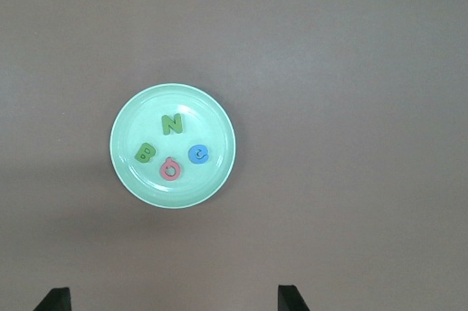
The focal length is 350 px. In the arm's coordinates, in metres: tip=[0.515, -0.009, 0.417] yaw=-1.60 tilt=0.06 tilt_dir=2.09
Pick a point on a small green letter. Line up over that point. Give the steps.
Small green letter: at (168, 123)
Spot straight below the gripper: (201, 164)
Offset right in the image ~ -0.052 m
Offset up in the image ~ 0.068 m
Image right, in the arm's axes = (cos(yaw), sin(yaw)) = (cos(-1.60), sin(-1.60)) = (-0.029, -1.000)
Image up, in the arm's axes = (-sin(yaw), cos(yaw)) = (1.000, -0.029)
Move = offset right * image right + offset up * image up = -0.052 * (-0.029, -1.000) + 0.068 * (1.000, -0.029) = (0.070, 0.050) m
Goal = tip + move = (0.515, -0.009) + (0.070, 0.050) = (0.585, 0.041) m
Length of the move = sqrt(0.070**2 + 0.050**2) = 0.086 m
Lined up already (within 0.02 m)? 0.086 >= 0.02, so no
